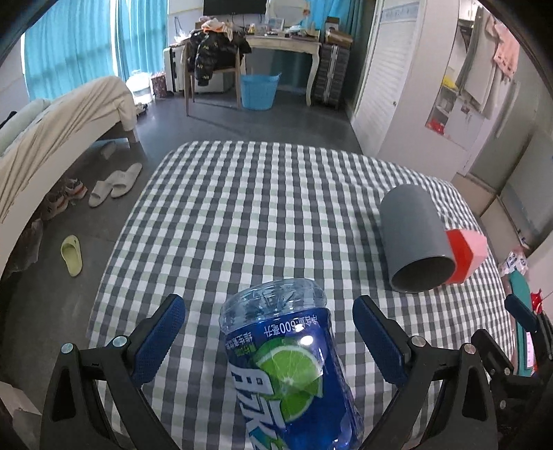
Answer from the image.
I want to know how far the checked table seen at (242, 215) is from the camera.
A) 22.6 cm
B) 10.7 cm
A
Judge whether the point at (322, 233) lies more than 12 cm away from the camera.
A) Yes
B) No
A
how much deeper in the frame is the point at (251, 76) than the point at (212, 315)
A) 14.8 cm
B) 30.3 cm
C) 62.0 cm
D) 127.1 cm
D
How far is the checked table seen at (242, 215) away from the blue cut-off bottle cup seen at (287, 363)?
A) 8.8 cm
B) 16.6 cm
B
